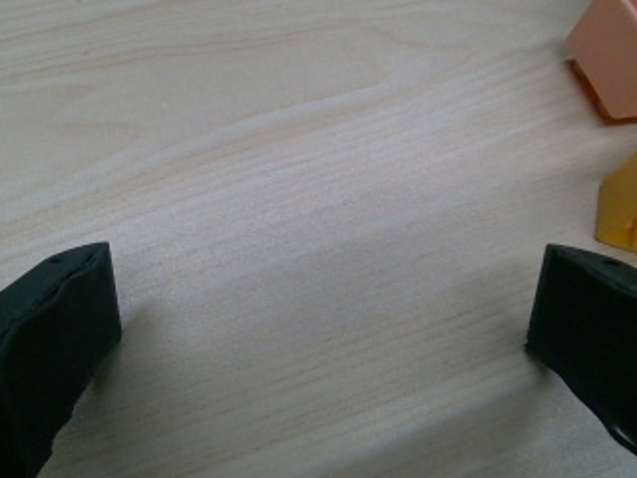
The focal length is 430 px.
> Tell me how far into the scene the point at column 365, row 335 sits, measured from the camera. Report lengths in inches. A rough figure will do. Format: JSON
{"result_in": 4}
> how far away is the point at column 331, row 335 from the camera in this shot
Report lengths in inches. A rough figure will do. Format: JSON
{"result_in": 4}
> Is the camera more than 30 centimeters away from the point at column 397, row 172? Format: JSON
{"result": false}
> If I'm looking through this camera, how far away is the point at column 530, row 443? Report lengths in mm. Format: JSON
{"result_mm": 90}
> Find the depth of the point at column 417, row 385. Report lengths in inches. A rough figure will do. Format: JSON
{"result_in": 4}
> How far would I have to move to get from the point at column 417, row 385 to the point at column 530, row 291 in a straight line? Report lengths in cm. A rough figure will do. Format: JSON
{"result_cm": 4}
